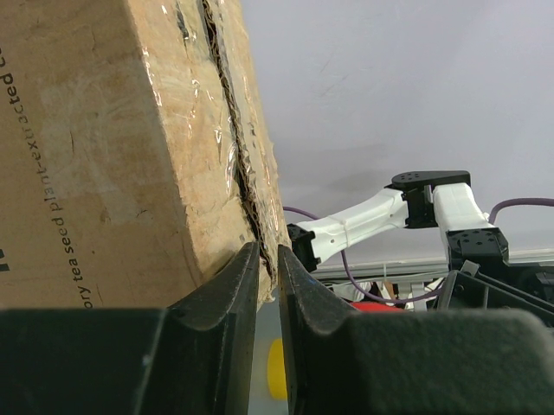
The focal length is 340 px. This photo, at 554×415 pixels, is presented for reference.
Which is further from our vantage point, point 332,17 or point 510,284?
point 332,17

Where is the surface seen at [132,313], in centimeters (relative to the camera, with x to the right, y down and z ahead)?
(-1.4, 1.0, 3.4)

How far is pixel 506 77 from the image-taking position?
0.61 metres

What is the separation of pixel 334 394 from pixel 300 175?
0.77 metres

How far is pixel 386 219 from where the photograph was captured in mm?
573

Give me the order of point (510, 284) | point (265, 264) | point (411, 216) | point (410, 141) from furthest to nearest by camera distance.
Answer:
point (410, 141) > point (411, 216) > point (510, 284) > point (265, 264)

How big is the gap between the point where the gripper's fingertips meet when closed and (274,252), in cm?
4.3

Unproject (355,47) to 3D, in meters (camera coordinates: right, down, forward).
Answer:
(0.164, -0.314, 0.651)

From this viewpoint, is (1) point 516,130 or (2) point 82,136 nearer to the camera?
(2) point 82,136

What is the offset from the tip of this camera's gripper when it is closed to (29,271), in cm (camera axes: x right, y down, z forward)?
(-10.7, 0.9, 0.2)

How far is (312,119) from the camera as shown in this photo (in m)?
0.73

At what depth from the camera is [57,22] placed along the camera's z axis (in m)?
0.11

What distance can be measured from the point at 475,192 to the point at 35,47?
80.0cm

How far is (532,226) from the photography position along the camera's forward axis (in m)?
0.73

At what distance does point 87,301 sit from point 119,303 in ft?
0.06

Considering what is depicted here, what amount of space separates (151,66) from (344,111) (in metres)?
0.65

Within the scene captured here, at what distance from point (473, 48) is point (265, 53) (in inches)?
15.29

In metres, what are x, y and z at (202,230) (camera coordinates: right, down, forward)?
(-0.025, 0.007, 0.127)

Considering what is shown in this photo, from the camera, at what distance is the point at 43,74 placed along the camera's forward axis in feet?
0.39

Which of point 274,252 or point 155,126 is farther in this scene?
point 274,252

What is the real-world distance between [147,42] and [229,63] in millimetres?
63

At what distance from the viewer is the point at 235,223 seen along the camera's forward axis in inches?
6.01

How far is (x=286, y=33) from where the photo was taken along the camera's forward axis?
2.190ft

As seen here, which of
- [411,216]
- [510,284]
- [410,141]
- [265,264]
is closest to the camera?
[265,264]

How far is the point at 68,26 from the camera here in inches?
4.31

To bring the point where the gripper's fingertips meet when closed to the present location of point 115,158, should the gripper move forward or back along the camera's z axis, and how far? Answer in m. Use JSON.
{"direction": "back", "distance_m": 0.030}

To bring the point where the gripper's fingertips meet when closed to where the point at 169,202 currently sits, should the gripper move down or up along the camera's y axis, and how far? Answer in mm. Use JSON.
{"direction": "up", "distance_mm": 21}
